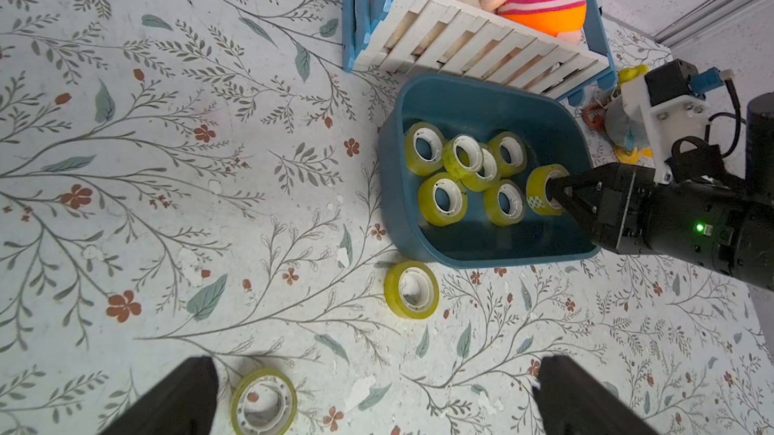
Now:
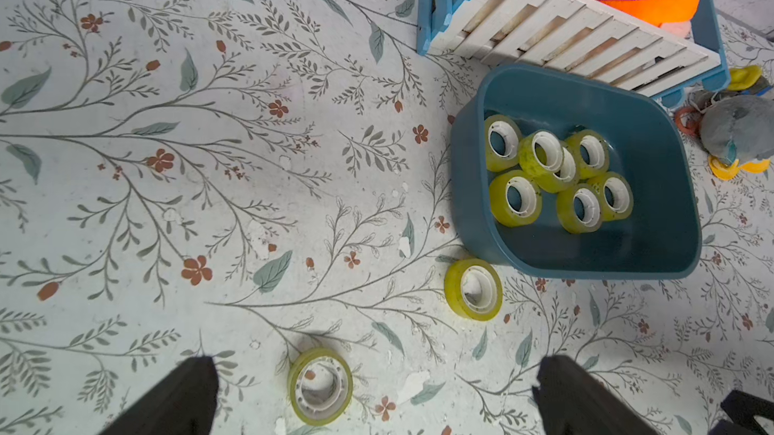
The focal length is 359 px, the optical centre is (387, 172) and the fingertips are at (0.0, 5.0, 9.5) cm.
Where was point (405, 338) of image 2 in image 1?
[349, 346]
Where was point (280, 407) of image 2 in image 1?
[223, 434]
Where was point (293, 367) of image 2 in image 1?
[234, 391]
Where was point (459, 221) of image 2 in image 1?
[391, 227]
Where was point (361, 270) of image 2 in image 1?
[301, 285]
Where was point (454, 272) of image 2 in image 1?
[392, 276]
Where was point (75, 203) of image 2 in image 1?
out of view
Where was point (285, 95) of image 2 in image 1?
[211, 119]
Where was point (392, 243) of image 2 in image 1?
[330, 255]
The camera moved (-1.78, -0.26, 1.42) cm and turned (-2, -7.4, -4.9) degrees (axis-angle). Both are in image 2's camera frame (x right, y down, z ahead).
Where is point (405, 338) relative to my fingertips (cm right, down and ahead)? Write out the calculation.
In image 1: (349, 346)
Lens distortion: small
With the camera's turn undone = (349, 346) rotated by (2, 7.4, 4.9) degrees = (382, 328)
Parallax in x = 382 - 405 = -23 px
Pixels from centre = 382 - 387 = -5 px
Depth = (focal length * move right - pixels from centre * move ahead) / parallax = (359 * (-1.78) - (-5) * 1.42) / (-23) = (-639.02 - (-7.1)) / (-23) = -631.92 / (-23) = 27.5 cm
Right of the camera ≈ 1.4 cm
Down from the camera ≈ 11.9 cm
From the fingertips = (right, down, depth) - fingertips = (1.4, 11.9, 27.5) - (0.0, 5.0, 9.5) = (1.4, 6.9, 18.0) cm
Between the fingers? no
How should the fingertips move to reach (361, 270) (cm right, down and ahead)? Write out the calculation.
In image 1: (301, 285)
Lens distortion: small
With the camera's turn undone = (301, 285) rotated by (2, 7.4, 4.9) degrees = (341, 263)
Parallax in x = 341 - 361 = -20 px
Pixels from centre = 341 - 387 = -46 px
Depth = (focal length * move right - pixels from centre * move ahead) / parallax = (359 * (-1.78) - (-46) * 1.42) / (-20) = (-639.02 - (-65.32)) / (-20) = -573.7 / (-20) = 28.7 cm
Right of the camera ≈ -2.0 cm
Down from the camera ≈ 7.3 cm
From the fingertips = (right, down, depth) - fingertips = (-2.0, 7.3, 28.7) - (0.0, 5.0, 9.5) = (-2.0, 2.3, 19.2) cm
Between the fingers? no
